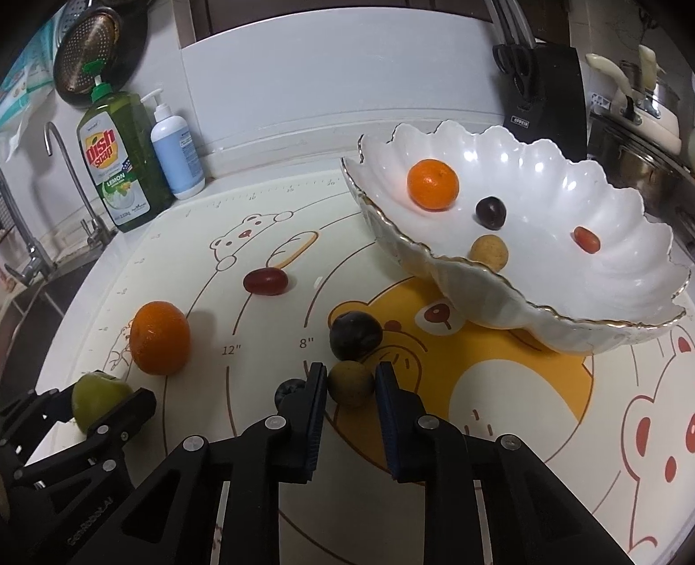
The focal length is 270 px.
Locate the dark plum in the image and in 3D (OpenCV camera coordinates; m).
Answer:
(356, 334), at (0.004, 0.027, 0.138)

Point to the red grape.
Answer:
[266, 280]

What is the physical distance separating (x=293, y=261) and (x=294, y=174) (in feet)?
0.631

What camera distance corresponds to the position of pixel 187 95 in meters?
0.310

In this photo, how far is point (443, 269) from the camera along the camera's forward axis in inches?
4.12

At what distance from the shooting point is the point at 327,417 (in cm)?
12.7

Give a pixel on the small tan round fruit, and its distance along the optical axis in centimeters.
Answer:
(350, 384), 11.7 centimeters

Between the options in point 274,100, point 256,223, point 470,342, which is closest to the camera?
point 470,342

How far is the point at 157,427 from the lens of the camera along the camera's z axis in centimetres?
12.2

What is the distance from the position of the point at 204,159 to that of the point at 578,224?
52.9 centimetres

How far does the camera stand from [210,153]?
38.8cm

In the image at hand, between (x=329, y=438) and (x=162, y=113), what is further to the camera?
(x=162, y=113)

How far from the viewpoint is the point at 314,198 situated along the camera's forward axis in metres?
0.293

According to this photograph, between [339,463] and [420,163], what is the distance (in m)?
0.229

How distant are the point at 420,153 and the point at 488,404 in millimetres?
238

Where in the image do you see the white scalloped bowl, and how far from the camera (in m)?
(516, 303), 0.086 m

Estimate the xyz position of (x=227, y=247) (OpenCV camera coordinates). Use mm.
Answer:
(-115, -35, 247)

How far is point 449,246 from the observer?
19.9 centimetres

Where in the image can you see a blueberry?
(289, 390)

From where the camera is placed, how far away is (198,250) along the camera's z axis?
25.2cm

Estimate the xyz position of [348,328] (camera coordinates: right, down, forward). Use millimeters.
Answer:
(1, 23, 140)

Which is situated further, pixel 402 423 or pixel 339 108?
pixel 339 108
